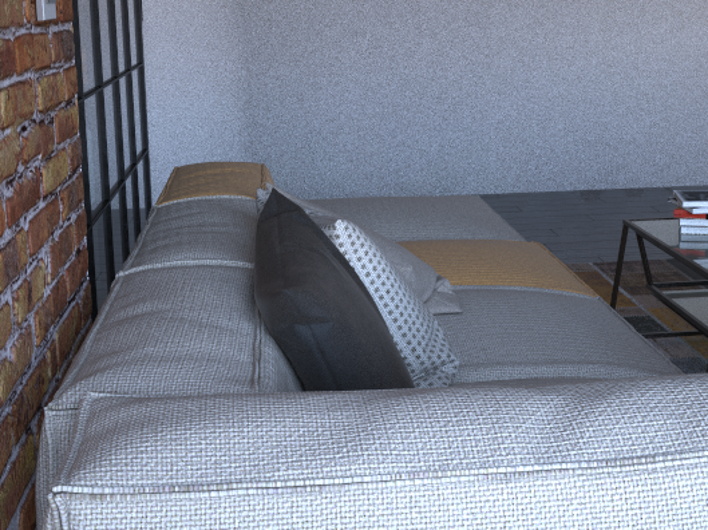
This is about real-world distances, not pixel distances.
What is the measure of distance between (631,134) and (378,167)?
1.41 m

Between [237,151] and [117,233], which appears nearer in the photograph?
[117,233]

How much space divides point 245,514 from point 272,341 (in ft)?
1.86

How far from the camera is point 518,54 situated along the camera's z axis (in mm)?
6279

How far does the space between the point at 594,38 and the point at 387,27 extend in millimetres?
1129

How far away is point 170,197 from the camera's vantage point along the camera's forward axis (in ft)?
9.40

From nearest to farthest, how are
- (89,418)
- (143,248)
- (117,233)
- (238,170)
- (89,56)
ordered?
1. (89,418)
2. (143,248)
3. (238,170)
4. (89,56)
5. (117,233)

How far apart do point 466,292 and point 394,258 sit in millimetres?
381

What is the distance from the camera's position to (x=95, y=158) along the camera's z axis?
12.4ft

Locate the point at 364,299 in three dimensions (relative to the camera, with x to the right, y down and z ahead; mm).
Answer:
(18, 54, 1909)

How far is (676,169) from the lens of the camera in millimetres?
6491

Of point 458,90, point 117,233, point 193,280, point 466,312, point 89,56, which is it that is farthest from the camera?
point 458,90

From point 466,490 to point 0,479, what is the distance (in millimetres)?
635

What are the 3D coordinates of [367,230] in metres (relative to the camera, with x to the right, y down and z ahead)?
(0.03, -0.07, 2.56)

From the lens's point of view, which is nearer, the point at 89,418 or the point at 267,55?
the point at 89,418

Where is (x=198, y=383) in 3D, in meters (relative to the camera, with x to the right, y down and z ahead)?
(-0.19, 0.14, 1.48)

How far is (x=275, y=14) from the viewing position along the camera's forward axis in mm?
6142

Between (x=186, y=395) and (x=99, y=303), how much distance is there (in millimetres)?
2433

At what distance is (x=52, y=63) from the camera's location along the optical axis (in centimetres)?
194

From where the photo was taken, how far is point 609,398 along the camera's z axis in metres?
1.31

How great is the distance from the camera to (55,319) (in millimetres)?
1897

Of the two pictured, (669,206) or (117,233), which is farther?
(669,206)

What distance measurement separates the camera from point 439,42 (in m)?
6.24
